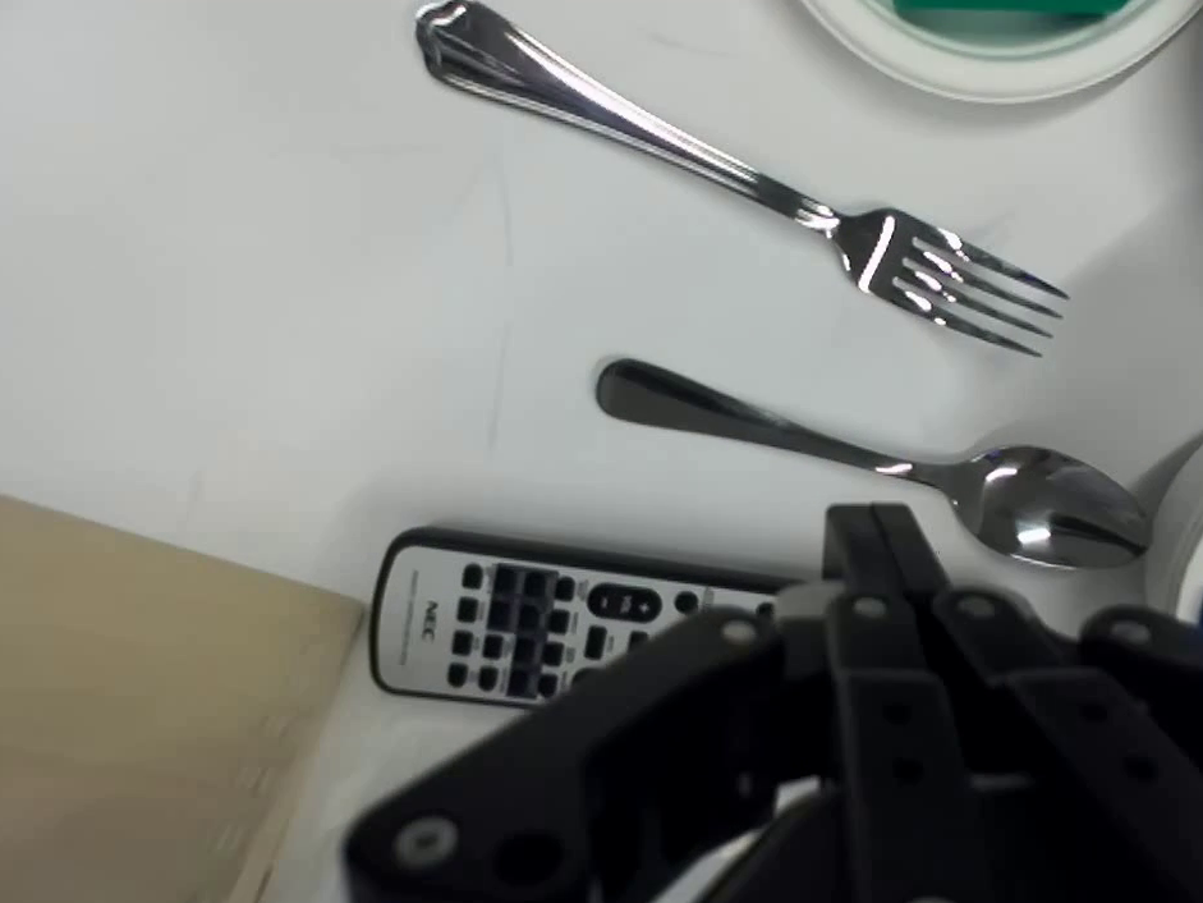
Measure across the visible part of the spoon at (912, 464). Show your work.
True size ≈ 17.6 cm
Endpoints: (609, 363), (1148, 543)
Apparent size = √((1148 - 609)² + (543 - 363)²) = 568 px
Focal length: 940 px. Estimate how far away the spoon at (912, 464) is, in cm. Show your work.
Depth = focal length · true size / apparent size = 940 · 17.6 / 568 = 29.1 cm
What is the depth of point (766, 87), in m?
0.253
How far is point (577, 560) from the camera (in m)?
0.261
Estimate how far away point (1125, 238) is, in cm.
27.8
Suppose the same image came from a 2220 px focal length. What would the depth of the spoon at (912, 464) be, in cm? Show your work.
Depth = focal length · true size / apparent size = 2220 · 17.6 / 568 = 68.8 cm
